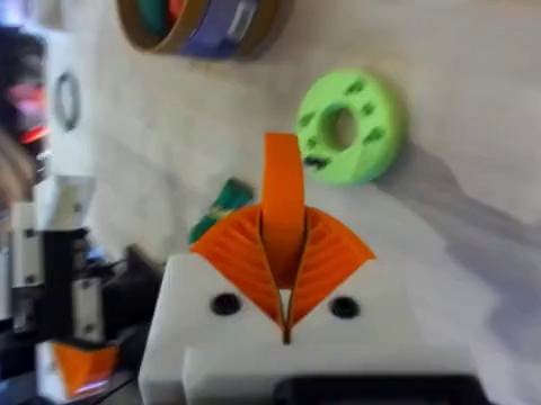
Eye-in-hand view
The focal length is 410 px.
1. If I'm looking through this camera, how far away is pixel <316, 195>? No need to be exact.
35 cm
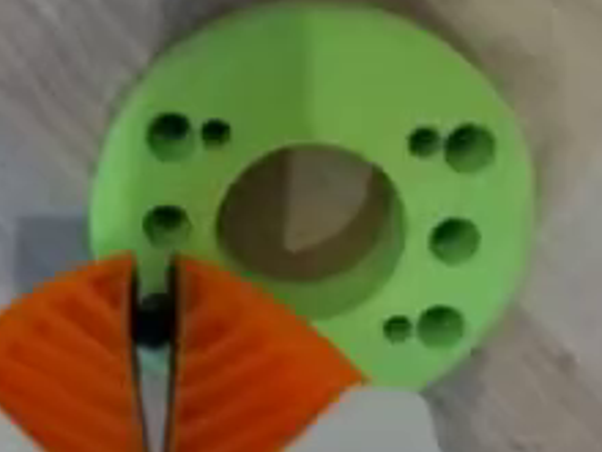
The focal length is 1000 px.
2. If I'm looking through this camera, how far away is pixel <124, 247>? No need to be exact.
19 cm
